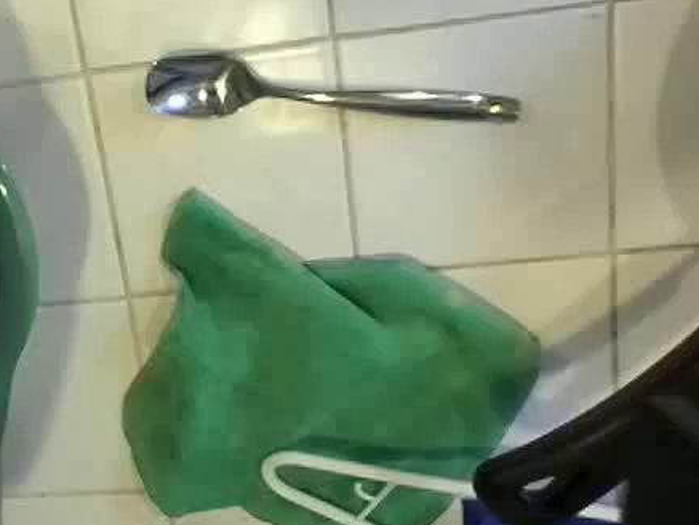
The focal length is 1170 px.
Quick check: how far is the surface at (x=538, y=188) from the surface at (x=221, y=490)? No need to be exact.
Answer: 8 inches
Length of the straight line joining the surface at (x=143, y=520) and the surface at (x=413, y=5)? No need to be exact.
Answer: 12 inches
Guess how far the surface at (x=413, y=5) is from the lens. No need to be exact.
Answer: 21 inches
Along the viewing direction, how far away is the surface at (x=143, y=520)? No need to be exact.
Answer: 25 inches
please estimate depth for the surface at (x=271, y=503)
No need to be exact.
Answer: 24 inches
